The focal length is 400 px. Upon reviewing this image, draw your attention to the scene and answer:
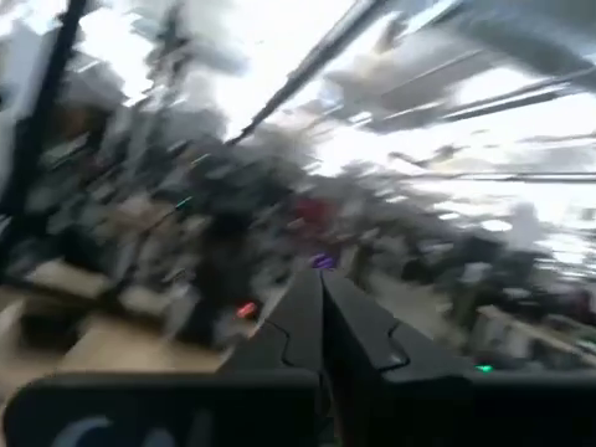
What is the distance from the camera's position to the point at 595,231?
347.6cm

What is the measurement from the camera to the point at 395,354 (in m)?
0.064

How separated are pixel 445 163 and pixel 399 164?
394mm

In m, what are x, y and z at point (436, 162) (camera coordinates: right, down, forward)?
(1.233, -0.550, 3.780)

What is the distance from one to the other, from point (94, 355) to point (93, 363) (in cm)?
2.1

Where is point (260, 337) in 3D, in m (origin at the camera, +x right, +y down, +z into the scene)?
(-0.006, 0.019, 0.069)

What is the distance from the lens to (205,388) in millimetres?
35

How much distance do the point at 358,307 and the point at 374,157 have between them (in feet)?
12.713

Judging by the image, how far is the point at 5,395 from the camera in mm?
402

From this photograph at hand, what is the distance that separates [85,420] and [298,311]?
4.7cm

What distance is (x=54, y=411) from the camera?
3.5 cm

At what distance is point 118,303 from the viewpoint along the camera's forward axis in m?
0.702

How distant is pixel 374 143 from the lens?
12.620 ft

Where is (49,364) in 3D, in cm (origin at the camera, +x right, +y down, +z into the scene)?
(-30.9, 17.5, 48.4)

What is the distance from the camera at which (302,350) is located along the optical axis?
0.212ft

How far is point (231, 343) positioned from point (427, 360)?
678 millimetres

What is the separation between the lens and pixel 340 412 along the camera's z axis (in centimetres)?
7.9
